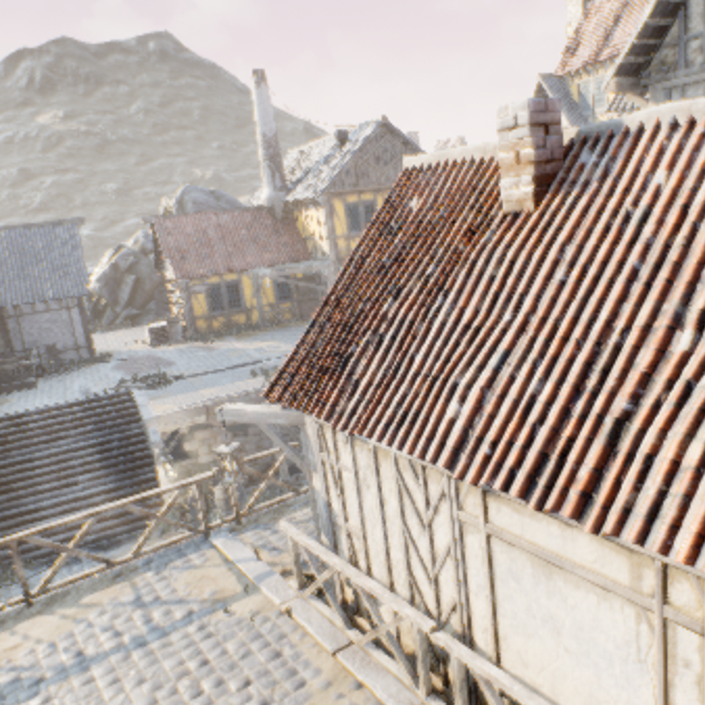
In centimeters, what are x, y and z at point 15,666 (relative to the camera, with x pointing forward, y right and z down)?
(918, -448, 422)

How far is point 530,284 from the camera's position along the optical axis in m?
6.85

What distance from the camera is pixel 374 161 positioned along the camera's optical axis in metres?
30.5

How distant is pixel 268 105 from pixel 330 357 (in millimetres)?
27773

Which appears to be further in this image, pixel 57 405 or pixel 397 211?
pixel 57 405

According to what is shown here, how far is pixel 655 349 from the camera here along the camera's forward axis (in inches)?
208

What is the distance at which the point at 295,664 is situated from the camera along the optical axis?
835 centimetres

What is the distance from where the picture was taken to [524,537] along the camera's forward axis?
5.72m

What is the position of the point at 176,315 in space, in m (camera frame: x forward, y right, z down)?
(34.44, -8.78, -1.82)

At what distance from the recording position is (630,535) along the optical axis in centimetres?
456

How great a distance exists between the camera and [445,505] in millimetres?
6635

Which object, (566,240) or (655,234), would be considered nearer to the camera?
(655,234)

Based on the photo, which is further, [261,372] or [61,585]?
[261,372]

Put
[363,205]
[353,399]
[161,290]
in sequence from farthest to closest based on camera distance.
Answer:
[161,290]
[363,205]
[353,399]

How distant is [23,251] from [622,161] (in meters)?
27.9

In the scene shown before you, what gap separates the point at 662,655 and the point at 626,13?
2948cm

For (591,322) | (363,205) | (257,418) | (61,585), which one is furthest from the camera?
(363,205)

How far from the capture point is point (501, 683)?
19.4ft

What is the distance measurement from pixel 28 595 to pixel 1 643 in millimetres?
891

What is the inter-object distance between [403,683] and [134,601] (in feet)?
15.8

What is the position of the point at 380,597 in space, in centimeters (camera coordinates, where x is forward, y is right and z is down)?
(751, 34, 278)

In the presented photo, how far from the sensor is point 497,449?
5.95m

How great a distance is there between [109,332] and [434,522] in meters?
34.0
